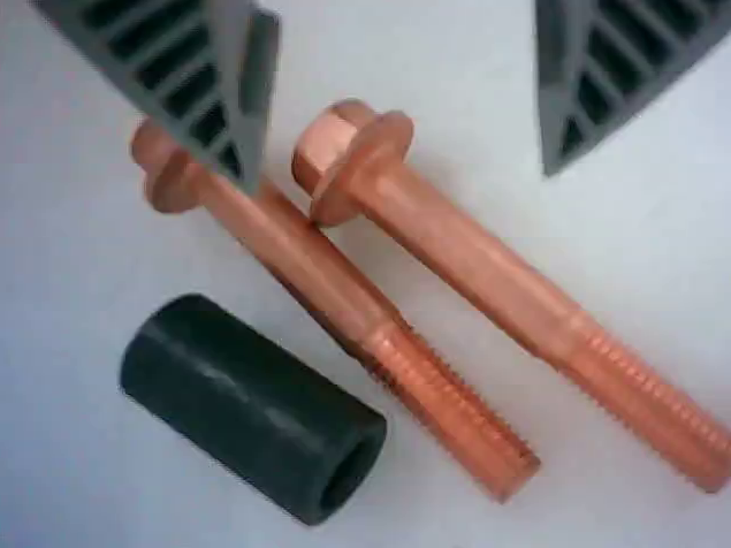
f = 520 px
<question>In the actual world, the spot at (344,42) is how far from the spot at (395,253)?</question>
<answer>around 0.064 m</answer>
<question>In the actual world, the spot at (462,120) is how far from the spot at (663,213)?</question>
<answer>around 0.073 m</answer>
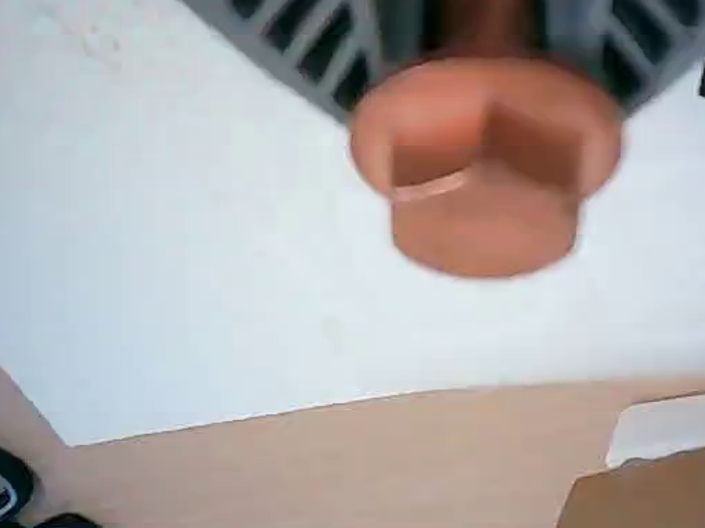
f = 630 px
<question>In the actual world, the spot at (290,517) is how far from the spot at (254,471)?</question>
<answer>around 0.024 m</answer>
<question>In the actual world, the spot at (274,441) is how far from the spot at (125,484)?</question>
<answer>around 0.059 m</answer>
